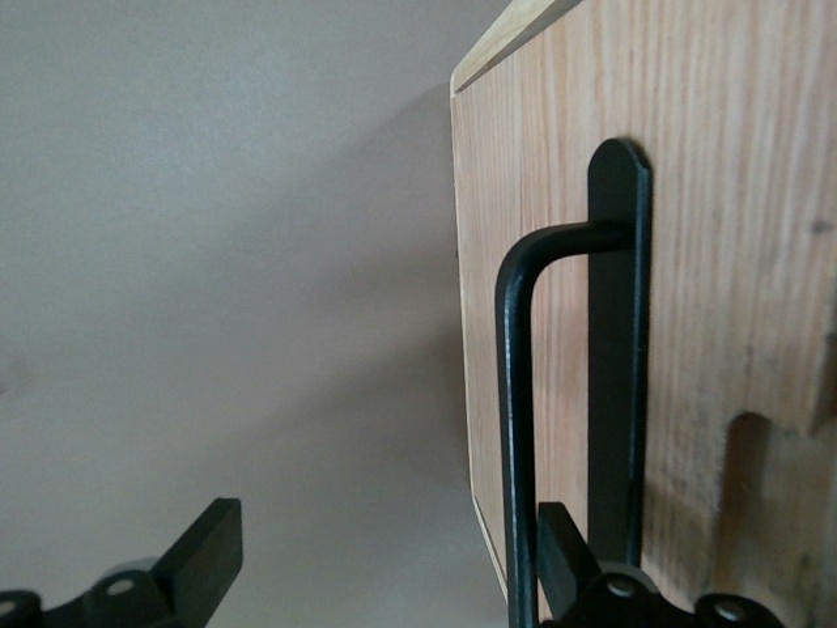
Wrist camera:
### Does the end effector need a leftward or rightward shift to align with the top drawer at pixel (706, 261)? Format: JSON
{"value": "right"}

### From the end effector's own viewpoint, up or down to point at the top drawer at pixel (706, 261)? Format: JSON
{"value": "up"}

